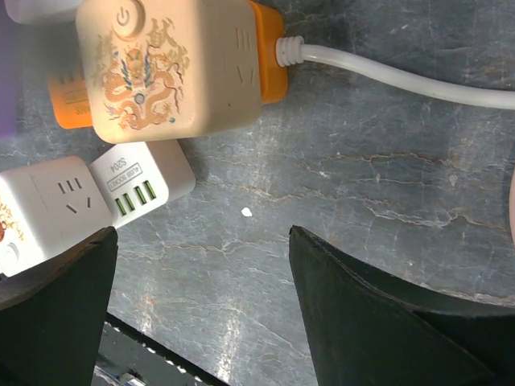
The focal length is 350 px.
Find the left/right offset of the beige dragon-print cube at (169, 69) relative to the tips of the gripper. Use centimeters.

Left 1.1 centimeters

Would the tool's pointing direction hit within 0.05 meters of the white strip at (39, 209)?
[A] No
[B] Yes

A

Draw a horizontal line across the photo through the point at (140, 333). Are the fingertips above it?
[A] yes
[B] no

A

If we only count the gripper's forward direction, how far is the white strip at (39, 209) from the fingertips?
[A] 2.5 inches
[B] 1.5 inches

B

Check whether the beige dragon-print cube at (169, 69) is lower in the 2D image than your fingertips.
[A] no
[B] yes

A

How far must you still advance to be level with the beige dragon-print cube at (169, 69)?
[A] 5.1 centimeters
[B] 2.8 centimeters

B

